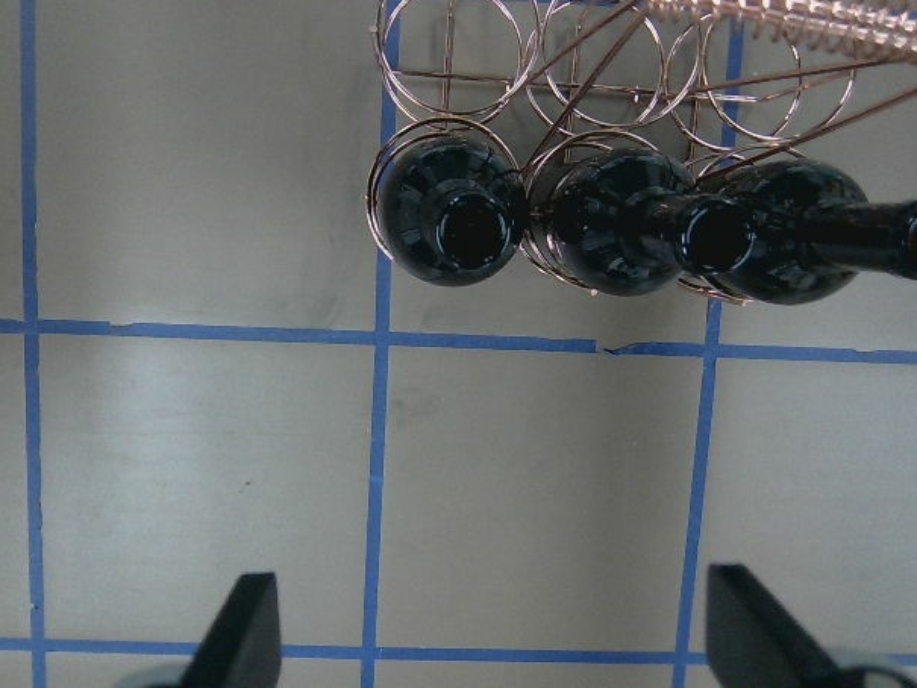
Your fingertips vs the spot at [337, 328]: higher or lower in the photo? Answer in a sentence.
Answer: The fingertips are lower in the photo.
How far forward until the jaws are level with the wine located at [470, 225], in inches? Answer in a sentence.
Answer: The forward offset of the wine located at [470, 225] from the gripper's fingertips along the gripper's axis is 3.4 in.
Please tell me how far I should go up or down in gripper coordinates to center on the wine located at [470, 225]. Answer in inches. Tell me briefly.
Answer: Shift 3.3 in up.
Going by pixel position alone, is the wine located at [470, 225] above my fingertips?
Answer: Yes.
